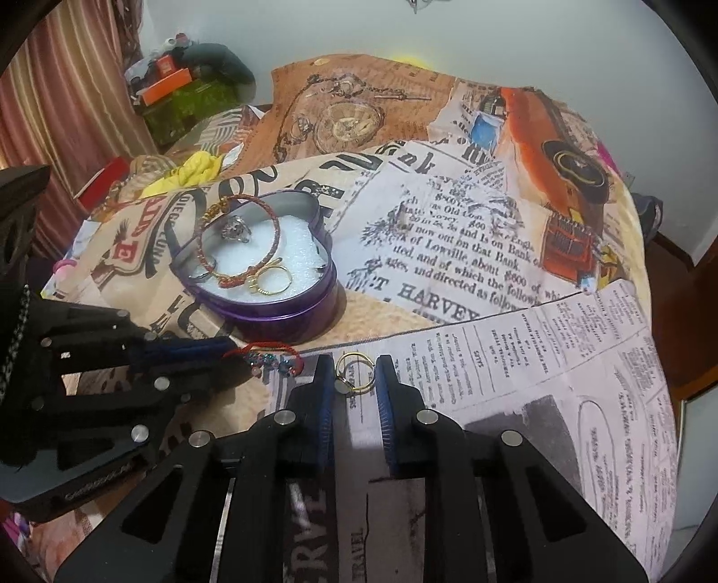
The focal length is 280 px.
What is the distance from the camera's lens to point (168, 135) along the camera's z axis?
1158 mm

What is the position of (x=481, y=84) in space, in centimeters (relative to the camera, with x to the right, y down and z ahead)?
(32.4, -52.3, 47.7)

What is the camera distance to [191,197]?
0.241 m

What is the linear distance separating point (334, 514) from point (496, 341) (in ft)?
0.378

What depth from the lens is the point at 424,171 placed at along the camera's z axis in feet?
0.848

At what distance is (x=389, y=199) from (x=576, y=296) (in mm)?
156

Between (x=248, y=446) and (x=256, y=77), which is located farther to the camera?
(x=256, y=77)

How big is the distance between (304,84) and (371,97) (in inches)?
5.46

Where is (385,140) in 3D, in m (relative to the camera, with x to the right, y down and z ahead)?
(0.052, -0.232, 0.363)

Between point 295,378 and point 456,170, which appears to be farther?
point 456,170

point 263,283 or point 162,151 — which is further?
point 162,151

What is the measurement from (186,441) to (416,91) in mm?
575

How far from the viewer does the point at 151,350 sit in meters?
0.106

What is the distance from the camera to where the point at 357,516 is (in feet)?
0.285

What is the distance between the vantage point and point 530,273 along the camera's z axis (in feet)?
0.504

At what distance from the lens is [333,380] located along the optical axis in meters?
0.104

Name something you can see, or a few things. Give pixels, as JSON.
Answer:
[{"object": "gold ring", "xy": [352, 372]}]

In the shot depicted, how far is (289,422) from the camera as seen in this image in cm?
7.5
